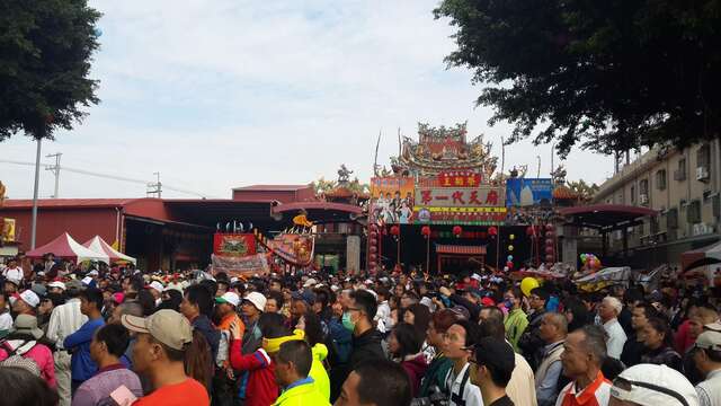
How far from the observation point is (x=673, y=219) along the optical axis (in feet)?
88.3

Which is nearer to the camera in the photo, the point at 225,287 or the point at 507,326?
the point at 507,326

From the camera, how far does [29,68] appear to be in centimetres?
1777

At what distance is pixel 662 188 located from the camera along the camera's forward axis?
28734 millimetres

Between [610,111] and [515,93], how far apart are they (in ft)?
7.33

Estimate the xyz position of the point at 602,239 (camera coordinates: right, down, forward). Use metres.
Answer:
(13.17, 2.00, 33.69)

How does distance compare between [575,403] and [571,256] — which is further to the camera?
[571,256]

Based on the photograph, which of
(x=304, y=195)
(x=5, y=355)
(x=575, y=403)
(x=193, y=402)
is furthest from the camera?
(x=304, y=195)

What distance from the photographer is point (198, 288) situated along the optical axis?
6.18 m

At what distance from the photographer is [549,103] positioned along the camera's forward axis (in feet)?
48.1

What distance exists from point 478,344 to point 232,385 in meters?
2.75

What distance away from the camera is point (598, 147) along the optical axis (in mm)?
16484

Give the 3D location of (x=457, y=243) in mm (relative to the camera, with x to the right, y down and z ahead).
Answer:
(5323, 2185, 33750)

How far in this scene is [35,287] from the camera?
32.8 ft

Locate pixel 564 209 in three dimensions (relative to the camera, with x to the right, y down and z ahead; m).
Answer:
(9.35, 0.28, 28.25)

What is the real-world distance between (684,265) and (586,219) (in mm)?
14307

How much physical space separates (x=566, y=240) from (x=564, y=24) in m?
18.8

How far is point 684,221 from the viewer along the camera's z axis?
2611cm

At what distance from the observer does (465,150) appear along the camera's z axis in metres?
36.2

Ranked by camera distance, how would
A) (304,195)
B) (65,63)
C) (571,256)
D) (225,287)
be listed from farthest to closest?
(304,195) > (571,256) > (65,63) > (225,287)

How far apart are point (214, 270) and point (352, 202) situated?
58.7ft

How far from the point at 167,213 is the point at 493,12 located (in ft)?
72.1

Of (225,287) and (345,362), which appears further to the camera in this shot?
(225,287)
